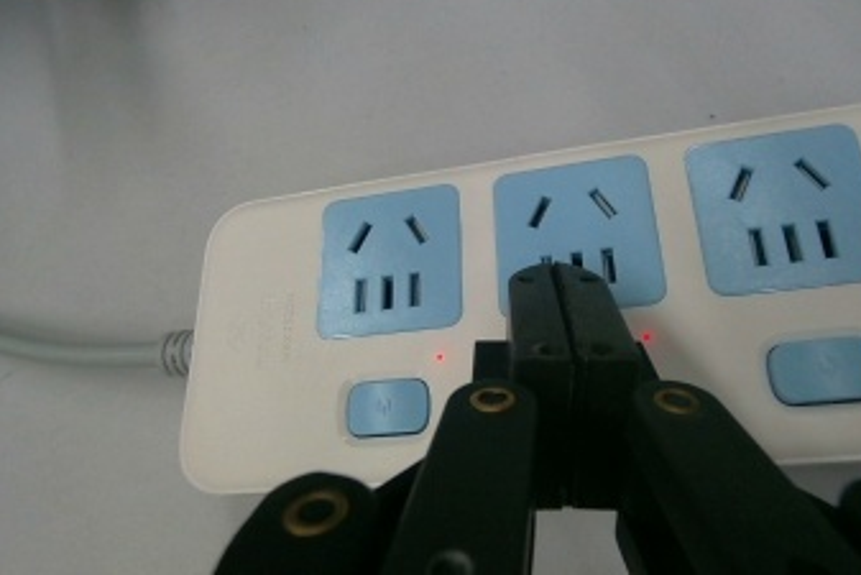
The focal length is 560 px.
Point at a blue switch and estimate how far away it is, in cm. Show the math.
Location: (823, 371)
Edges: (823, 338), (828, 402)
Apparent size = √((828 − 823)² + (402 − 338)²) = 64 px
True size ≈ 1.1 cm
Distance = focal length × true size ÷ apparent size = 560 × 1.1 ÷ 64 = 9.6 cm
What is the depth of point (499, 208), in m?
0.124
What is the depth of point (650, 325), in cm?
10.9
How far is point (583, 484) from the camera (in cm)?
7.3
